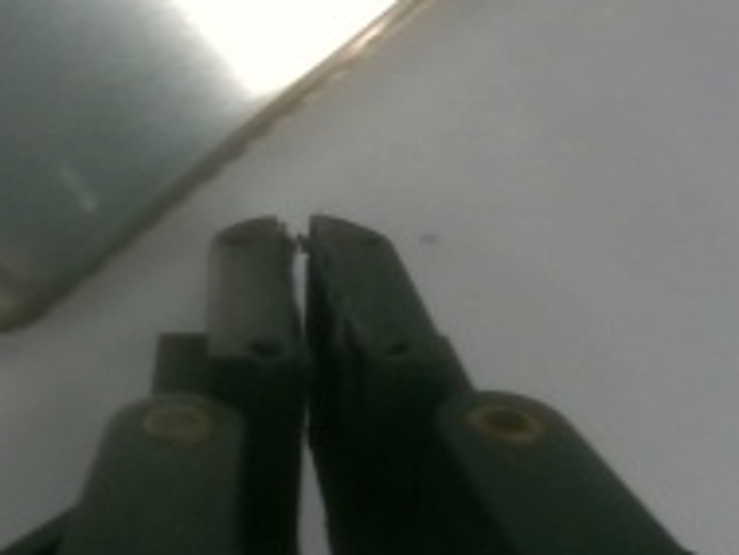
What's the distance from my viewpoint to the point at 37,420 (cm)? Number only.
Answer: 11.5
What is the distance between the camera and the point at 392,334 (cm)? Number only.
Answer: 7.7
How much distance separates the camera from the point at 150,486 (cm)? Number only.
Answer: 5.9
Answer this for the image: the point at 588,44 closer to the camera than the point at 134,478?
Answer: No
